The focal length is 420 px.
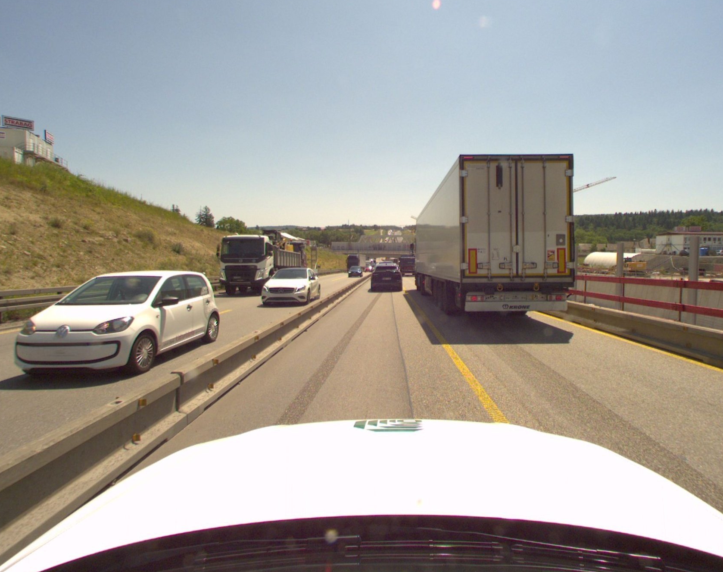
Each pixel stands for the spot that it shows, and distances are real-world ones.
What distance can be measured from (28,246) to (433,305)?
19065 millimetres

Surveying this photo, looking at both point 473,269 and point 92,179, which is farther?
point 92,179

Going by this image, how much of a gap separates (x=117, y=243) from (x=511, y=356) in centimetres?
2833

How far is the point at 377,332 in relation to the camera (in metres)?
9.28

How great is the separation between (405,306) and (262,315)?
4.90 m

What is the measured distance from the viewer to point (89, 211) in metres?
30.2

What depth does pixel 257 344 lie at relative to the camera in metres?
6.51

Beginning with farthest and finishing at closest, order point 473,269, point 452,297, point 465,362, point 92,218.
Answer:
point 92,218
point 452,297
point 473,269
point 465,362

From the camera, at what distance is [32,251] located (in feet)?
66.3

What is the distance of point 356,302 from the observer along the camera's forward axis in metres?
16.8

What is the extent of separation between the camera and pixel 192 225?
47.7 metres

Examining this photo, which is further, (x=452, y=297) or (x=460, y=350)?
(x=452, y=297)

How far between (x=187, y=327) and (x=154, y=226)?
110 feet

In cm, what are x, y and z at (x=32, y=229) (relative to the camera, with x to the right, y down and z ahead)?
(-1684, -294, 2231)

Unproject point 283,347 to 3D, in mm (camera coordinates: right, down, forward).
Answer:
(-1389, 1084, 7775)

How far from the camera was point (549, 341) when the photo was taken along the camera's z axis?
311 inches

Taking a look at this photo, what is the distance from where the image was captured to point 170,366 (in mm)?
6830

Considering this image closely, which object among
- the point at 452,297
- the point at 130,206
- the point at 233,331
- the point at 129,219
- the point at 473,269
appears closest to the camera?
the point at 473,269

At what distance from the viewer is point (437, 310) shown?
13443mm

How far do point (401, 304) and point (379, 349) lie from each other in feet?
27.9

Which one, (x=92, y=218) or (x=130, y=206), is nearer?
(x=92, y=218)

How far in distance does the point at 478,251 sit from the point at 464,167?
1.81m

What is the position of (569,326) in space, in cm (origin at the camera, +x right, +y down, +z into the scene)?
(498, 94, 975)
